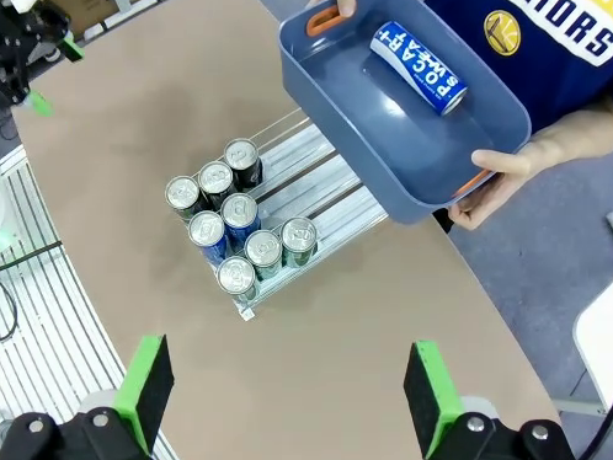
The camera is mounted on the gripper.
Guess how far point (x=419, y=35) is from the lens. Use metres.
0.543 m

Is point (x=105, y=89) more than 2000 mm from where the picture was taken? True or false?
false

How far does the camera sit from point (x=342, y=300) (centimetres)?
73.1 cm

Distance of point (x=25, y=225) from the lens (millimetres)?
876 mm

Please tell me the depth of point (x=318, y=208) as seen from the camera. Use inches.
30.1 in

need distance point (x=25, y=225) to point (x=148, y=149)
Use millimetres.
386 mm

